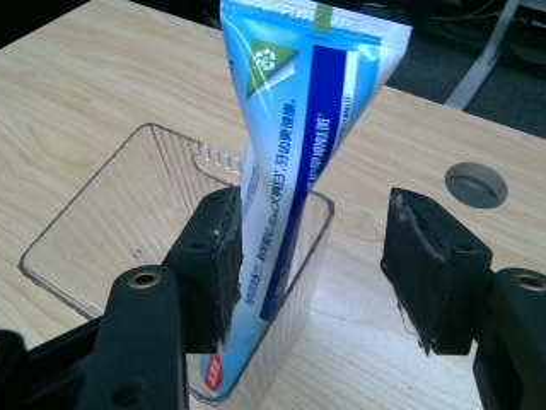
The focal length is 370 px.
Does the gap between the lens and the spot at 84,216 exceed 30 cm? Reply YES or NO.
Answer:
NO
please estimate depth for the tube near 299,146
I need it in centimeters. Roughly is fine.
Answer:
about 11 cm
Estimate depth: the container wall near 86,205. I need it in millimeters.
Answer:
about 178 mm
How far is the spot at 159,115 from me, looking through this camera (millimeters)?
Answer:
about 373 mm
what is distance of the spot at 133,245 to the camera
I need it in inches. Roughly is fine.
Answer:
about 9 in
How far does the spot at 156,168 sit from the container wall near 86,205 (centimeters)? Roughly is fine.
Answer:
about 4 cm
